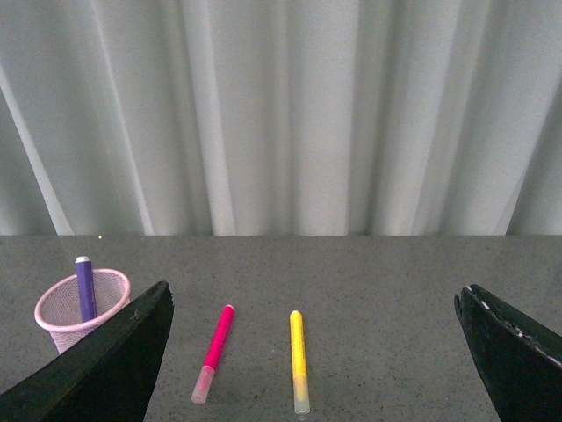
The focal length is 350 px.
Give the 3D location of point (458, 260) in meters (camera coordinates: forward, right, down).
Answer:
(0.576, 0.294, 0.075)

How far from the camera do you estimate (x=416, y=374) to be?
15.30 inches

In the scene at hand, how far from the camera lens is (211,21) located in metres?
0.466

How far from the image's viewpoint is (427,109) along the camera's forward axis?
53.8 centimetres

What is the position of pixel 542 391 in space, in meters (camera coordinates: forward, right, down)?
(0.071, 0.053, 0.036)

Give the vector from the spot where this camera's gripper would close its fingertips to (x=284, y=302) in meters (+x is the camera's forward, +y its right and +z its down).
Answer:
(0.392, -0.003, 0.100)

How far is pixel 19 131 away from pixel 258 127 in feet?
1.277

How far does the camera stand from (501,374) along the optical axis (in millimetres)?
82

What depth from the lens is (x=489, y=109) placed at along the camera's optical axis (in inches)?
21.95

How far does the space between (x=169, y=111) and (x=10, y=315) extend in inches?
14.69

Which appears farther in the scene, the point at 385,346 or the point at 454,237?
the point at 454,237

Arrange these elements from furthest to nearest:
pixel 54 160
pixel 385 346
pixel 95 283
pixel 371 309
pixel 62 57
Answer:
pixel 54 160
pixel 62 57
pixel 371 309
pixel 385 346
pixel 95 283

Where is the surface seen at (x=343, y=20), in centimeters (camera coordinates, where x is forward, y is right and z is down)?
(47.0, 8.5, -26.3)

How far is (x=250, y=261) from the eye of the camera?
58.0 centimetres

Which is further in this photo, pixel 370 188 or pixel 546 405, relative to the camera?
pixel 370 188

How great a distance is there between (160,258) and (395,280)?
15.15 inches

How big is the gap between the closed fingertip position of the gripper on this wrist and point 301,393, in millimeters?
307

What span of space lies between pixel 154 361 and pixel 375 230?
2.109ft

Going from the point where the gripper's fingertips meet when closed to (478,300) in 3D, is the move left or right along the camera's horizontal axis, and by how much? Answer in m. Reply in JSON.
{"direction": "right", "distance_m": 0.043}

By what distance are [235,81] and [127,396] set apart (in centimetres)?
50.2

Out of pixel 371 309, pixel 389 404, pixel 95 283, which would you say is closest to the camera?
pixel 389 404

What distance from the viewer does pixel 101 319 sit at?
1.065 ft

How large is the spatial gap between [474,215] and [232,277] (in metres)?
0.458

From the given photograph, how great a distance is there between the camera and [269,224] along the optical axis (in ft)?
2.223

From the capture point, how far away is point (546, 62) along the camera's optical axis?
0.493 m

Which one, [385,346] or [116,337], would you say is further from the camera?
[385,346]

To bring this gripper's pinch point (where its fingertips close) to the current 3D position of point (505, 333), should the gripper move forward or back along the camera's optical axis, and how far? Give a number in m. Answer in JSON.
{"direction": "back", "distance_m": 0.021}
